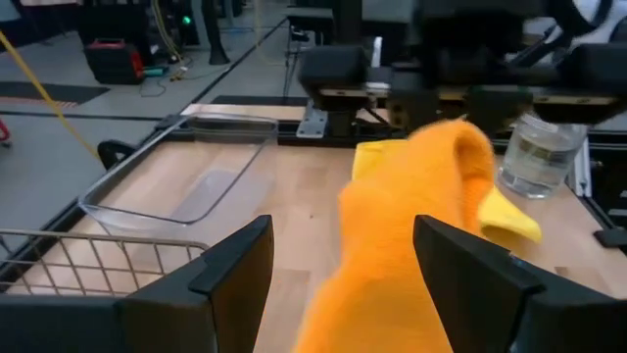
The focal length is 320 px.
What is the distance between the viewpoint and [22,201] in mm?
1979

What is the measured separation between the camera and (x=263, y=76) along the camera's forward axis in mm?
3544

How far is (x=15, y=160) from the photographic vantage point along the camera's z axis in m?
2.387

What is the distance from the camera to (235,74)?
366.7cm

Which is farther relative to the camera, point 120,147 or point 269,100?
point 269,100

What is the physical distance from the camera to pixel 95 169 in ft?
7.396

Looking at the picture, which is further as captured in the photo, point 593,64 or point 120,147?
point 120,147

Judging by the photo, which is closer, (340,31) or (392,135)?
(340,31)

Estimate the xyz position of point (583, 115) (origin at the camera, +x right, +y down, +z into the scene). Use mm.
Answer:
(155, -38, 183)

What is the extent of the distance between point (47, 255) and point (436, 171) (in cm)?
50.5

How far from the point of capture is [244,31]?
501.2 cm

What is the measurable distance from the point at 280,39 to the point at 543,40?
15.605ft

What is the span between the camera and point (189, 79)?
140.73 inches

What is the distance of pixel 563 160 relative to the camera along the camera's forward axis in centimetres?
44.6

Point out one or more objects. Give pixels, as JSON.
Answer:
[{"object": "orange towel", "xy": [407, 235]}]

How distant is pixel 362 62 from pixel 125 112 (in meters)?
3.291

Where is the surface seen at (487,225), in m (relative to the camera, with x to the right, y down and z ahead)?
(0.215, 0.056, 0.396)

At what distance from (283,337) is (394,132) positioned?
16.75 inches
